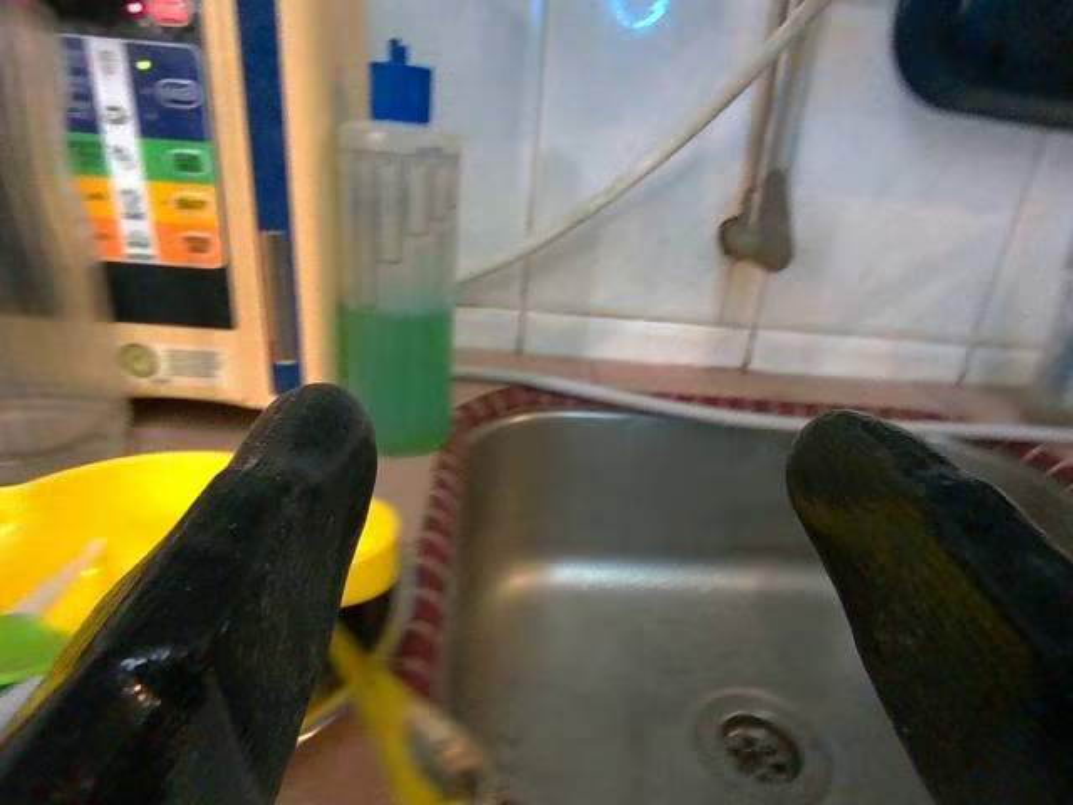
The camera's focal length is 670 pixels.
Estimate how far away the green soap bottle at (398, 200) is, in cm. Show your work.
Real size ≈ 20.7 cm
Opposite edges: (396, 453), (400, 42)
Size in pixels = √((400 - 396)² + (453 - 42)²) = 411 px
Distance from the camera = focal length · real size / size in pixels = 670 · 20.7 / 411 = 33.7 cm
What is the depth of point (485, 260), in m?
0.518
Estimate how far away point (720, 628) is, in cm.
49.8
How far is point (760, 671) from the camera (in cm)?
46.8
